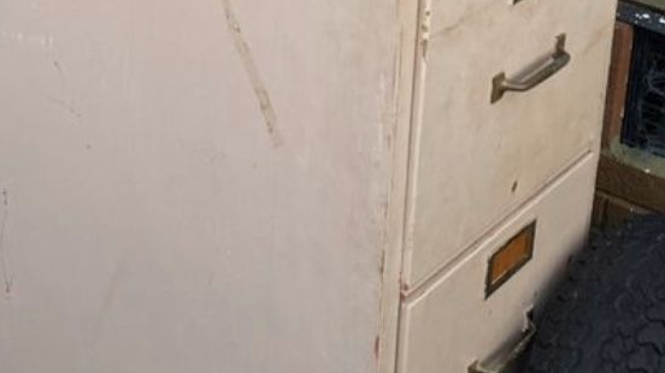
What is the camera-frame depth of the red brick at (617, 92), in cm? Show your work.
Edges: (625, 23), (608, 149)
Actual size across the view ~ 23.5 cm
Size in the image = sqrt((625 - 608)**2 + (149 - 23)**2) = 127 px
Focal length ~ 1320 px
Distance from the camera = focal length * actual size / size in the image = 1320 * 23.5 / 127 = 244.3 cm
